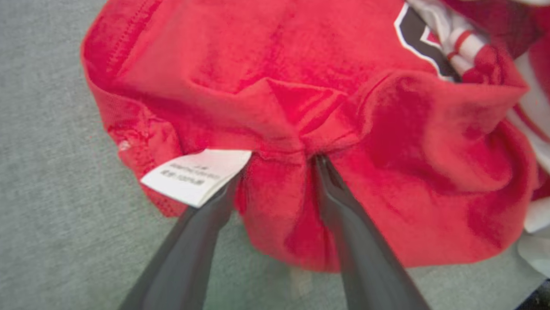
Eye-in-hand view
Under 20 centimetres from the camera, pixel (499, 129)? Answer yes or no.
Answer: Yes.
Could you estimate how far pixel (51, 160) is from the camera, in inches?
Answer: 3.6 inches.
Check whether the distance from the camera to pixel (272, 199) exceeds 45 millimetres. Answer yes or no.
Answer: Yes.
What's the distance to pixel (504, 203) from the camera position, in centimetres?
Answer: 10.4 centimetres.
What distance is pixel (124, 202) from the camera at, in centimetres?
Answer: 9.2 centimetres.
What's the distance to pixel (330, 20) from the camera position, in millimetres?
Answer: 109 millimetres.
